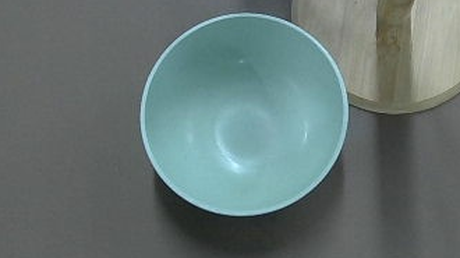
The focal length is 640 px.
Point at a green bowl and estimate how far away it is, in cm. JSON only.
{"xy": [246, 108], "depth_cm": 47.0}
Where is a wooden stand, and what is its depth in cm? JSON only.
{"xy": [403, 11], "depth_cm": 44.9}
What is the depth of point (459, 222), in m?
0.454
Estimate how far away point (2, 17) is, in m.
0.506
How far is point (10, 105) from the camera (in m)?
0.489
